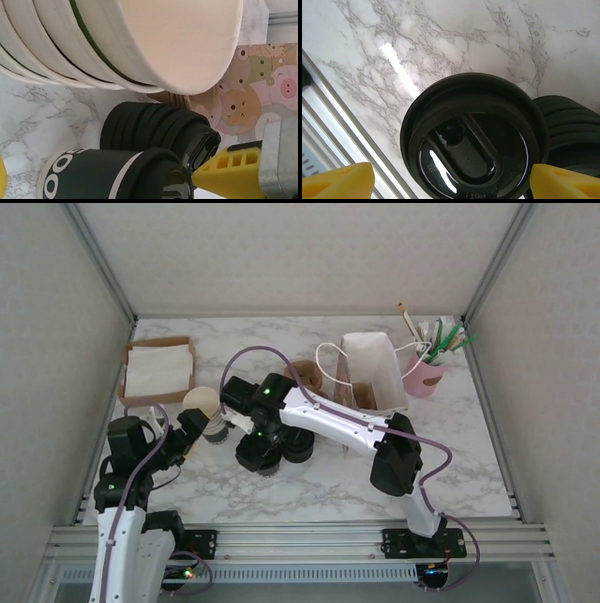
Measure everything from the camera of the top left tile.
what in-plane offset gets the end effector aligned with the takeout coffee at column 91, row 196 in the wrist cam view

left 4.9 cm and down 11.3 cm

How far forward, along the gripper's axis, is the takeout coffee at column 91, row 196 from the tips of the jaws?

7.9 cm

